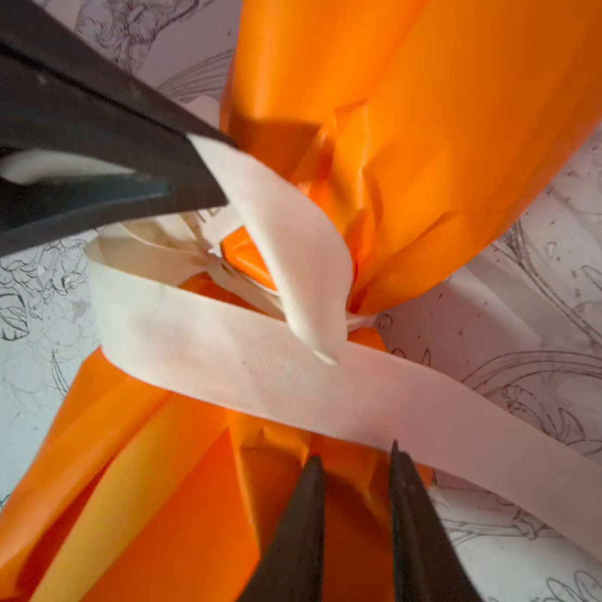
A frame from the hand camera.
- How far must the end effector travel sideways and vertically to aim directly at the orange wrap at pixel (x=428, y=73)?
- right by 0.018 meters; up by 0.087 meters
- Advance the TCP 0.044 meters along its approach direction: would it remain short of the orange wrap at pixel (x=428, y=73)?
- no
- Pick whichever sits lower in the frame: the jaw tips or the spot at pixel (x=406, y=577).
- the spot at pixel (x=406, y=577)
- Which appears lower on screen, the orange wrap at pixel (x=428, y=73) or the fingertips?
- the fingertips
